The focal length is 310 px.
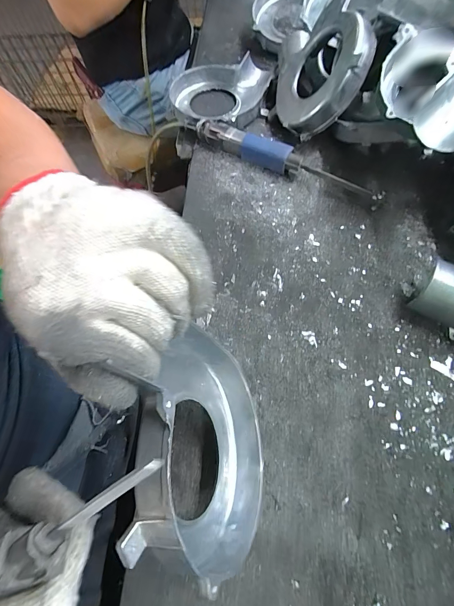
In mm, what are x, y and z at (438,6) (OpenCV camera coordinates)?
(240, -336, 351)

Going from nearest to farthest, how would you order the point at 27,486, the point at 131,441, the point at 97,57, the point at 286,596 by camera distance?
the point at 27,486 → the point at 286,596 → the point at 131,441 → the point at 97,57

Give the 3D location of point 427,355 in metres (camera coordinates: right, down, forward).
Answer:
(0.207, 0.054, 0.318)

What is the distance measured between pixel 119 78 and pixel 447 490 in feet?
3.120

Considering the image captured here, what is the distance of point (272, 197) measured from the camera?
425 millimetres

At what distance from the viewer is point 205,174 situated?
0.457 metres

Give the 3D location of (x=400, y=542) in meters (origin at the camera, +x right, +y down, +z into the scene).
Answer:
(0.143, 0.198, 0.255)

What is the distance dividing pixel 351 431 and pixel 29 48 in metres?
1.912

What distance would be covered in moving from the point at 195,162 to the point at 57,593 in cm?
47.8

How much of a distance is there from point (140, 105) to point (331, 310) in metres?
0.720

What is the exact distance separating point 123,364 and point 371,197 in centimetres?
38.7

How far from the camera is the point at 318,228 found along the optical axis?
1.304 feet

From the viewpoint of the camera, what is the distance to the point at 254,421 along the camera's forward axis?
0.958 ft

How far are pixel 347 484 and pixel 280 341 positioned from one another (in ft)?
0.470

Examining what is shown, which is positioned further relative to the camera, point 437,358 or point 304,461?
point 437,358

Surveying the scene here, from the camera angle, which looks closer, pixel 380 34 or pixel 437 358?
pixel 437 358

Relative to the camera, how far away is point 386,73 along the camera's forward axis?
1.224ft

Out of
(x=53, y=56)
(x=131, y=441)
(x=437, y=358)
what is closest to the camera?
(x=437, y=358)

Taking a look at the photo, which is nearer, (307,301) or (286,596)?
(286,596)

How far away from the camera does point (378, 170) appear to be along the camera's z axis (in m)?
0.430

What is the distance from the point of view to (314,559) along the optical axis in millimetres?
255

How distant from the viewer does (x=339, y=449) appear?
288 mm

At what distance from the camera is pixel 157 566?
0.259 meters
